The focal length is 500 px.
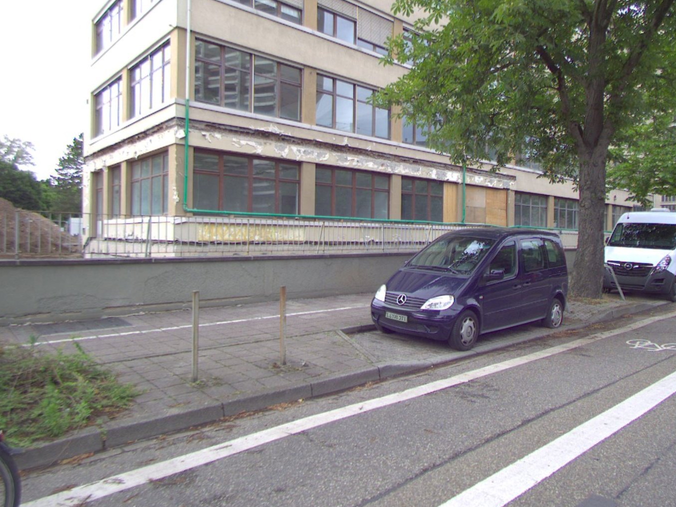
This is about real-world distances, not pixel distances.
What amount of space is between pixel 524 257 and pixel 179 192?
14.0m

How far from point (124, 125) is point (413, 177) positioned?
14728 millimetres

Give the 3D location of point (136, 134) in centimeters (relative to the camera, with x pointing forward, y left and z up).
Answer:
(2176, 876, 498)

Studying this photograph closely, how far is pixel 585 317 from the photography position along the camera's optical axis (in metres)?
10.1

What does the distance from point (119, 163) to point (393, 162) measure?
13.5m

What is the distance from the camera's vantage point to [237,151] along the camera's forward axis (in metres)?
20.2

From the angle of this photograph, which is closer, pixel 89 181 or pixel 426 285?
pixel 426 285

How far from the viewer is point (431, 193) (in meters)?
28.3

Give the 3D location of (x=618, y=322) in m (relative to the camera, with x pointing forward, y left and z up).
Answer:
(9.77, -5.59, -1.32)

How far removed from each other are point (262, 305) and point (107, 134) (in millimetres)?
18680

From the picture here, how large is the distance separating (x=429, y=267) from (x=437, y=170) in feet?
70.6

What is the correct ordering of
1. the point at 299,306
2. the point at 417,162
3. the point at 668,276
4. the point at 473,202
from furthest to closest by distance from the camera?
the point at 473,202 → the point at 417,162 → the point at 668,276 → the point at 299,306

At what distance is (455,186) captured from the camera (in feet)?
97.7

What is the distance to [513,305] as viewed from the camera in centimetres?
798

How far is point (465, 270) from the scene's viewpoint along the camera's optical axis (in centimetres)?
758

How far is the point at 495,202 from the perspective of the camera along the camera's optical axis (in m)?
32.6

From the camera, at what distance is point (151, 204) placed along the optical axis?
2411cm

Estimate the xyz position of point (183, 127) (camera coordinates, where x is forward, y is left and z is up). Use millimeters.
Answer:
(18655, 5785, 4537)

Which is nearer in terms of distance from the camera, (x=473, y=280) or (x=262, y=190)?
(x=473, y=280)

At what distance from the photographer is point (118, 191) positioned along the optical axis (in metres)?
24.3

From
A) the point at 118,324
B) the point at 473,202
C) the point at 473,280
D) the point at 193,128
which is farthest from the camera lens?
the point at 473,202

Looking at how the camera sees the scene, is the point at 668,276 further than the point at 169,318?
Yes

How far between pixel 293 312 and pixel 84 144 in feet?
78.5
